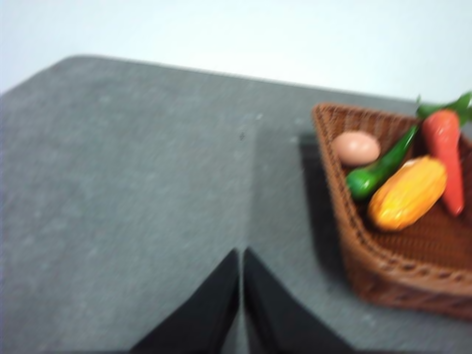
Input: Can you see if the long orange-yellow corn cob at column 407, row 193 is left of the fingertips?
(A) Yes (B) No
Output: (B)
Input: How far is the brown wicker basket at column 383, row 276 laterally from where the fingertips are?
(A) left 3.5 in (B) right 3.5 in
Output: (B)
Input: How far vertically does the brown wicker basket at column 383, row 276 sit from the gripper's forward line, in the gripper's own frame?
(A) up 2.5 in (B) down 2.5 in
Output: (B)
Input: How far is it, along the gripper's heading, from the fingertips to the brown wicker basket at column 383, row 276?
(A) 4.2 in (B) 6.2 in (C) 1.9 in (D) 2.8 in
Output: (D)
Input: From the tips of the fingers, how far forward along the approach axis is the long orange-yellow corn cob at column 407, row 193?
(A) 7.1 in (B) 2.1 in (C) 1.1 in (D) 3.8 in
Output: (A)
